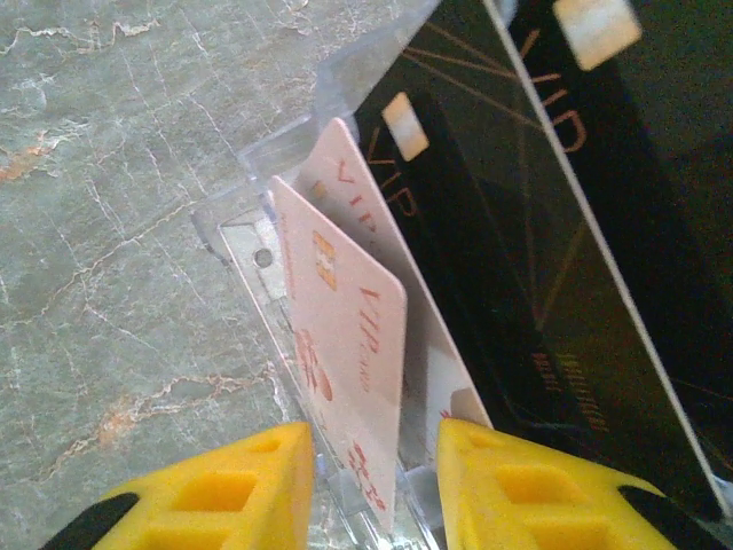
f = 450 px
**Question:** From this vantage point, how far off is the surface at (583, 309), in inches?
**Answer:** 2.5 inches.

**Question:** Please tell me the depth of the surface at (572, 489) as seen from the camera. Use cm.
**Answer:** 6.5 centimeters.

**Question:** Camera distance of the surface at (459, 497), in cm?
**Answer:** 7.2 centimeters.

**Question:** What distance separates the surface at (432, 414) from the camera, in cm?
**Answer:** 10.1 centimeters.

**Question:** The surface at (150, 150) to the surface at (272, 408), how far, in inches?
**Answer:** 4.0 inches.

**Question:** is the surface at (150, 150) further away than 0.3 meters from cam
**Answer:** No.

